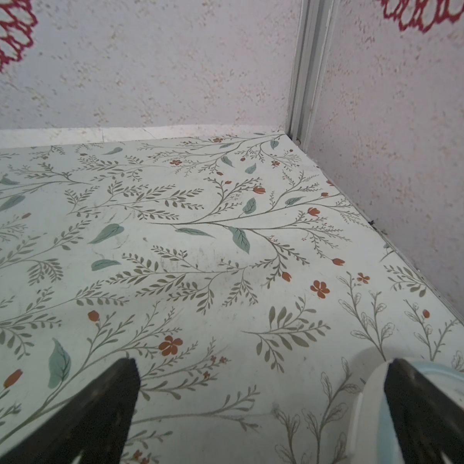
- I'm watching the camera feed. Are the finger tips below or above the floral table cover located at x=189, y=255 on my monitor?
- below
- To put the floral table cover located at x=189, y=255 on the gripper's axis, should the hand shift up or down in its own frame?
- down
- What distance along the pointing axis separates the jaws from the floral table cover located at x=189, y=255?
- about 14.9 cm
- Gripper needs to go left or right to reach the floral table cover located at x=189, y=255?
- left
